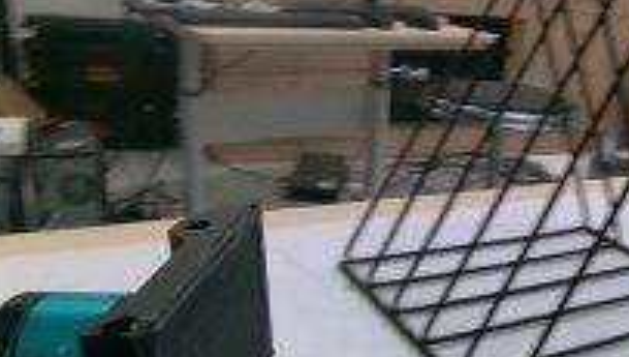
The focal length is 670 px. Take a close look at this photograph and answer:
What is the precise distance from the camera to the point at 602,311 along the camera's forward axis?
34.7cm

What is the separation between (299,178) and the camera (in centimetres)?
244.4

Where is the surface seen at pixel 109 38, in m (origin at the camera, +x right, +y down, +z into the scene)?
(-0.730, -0.507, 2.669)

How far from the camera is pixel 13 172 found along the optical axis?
4.813 feet

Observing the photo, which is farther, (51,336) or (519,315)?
(519,315)

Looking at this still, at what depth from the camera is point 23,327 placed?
85 mm

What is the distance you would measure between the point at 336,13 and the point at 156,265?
58.30 inches

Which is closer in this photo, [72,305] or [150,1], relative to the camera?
[72,305]

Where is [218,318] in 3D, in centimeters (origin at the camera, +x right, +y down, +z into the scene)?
(-1.2, 1.8, 8.7)

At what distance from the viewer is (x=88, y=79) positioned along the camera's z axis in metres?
2.71

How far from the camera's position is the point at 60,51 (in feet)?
8.77

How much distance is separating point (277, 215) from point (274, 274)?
12.4cm

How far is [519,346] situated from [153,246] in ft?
0.73

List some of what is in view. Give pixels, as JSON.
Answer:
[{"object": "rack", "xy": [553, 228]}]

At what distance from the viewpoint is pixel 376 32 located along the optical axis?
63.69 inches

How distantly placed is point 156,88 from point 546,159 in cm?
162.1

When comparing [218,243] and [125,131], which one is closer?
[218,243]

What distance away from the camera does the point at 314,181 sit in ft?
7.91
